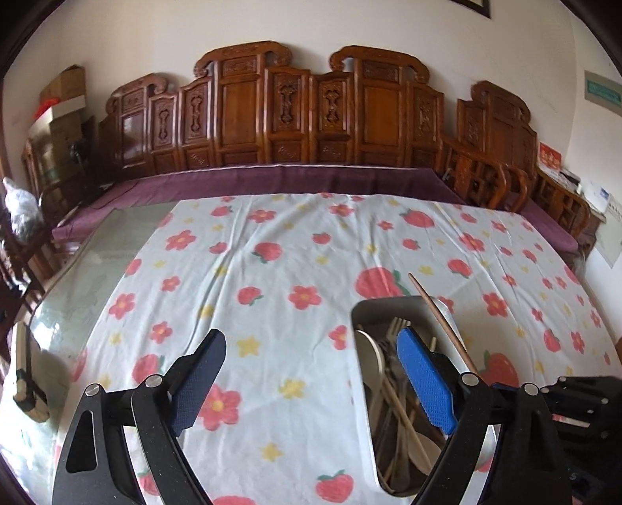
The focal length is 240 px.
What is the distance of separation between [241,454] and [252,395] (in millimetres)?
69

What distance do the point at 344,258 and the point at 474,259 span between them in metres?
0.271

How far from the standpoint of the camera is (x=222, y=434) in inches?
7.19

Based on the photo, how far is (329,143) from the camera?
1.111m

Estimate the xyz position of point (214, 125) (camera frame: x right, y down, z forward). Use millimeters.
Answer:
(-498, -667, 1067)

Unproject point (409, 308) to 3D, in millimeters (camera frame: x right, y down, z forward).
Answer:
(119, 67, 272)

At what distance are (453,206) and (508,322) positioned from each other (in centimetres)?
39.3

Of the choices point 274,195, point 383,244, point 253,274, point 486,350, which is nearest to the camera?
point 486,350

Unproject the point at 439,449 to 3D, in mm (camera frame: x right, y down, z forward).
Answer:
(127, 192, 153)

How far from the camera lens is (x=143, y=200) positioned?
2.875ft

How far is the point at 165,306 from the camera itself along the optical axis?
0.313 m

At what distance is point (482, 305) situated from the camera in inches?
12.43

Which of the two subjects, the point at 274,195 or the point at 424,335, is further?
the point at 274,195

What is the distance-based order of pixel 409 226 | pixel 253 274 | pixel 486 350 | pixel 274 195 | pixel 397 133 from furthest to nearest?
pixel 397 133 → pixel 274 195 → pixel 409 226 → pixel 253 274 → pixel 486 350

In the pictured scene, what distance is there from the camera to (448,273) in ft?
1.231

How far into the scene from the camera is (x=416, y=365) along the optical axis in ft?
0.297

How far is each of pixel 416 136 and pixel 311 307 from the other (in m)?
1.147

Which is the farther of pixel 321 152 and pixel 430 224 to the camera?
pixel 321 152

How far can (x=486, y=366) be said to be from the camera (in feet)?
0.766

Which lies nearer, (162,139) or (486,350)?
(486,350)

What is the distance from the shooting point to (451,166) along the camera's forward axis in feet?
3.246

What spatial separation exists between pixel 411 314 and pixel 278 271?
20.7cm

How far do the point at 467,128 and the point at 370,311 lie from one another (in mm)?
1348
